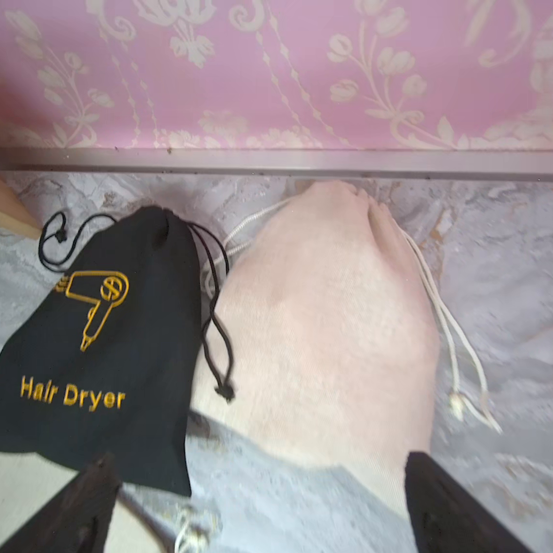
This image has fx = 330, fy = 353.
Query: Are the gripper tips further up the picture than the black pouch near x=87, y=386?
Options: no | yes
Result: no
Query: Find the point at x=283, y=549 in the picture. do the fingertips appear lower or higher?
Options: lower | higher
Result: higher
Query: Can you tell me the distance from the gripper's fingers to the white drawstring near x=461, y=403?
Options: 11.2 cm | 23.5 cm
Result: 23.5 cm
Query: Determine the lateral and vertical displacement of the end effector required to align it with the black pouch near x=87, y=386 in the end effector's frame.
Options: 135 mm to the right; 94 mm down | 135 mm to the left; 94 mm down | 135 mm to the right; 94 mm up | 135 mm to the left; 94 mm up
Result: 135 mm to the left; 94 mm down
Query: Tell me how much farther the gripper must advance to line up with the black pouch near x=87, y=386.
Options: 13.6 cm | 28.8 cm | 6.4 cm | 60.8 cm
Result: 13.6 cm
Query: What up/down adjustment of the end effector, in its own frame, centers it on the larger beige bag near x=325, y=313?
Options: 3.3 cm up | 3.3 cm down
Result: 3.3 cm down
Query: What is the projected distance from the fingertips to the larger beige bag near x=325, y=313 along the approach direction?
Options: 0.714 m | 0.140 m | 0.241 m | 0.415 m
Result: 0.140 m
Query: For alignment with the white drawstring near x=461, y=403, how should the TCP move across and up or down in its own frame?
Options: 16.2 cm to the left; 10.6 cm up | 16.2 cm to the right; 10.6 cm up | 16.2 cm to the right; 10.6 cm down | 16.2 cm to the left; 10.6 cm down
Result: 16.2 cm to the right; 10.6 cm down
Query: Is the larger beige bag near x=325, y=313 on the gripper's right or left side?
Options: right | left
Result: right
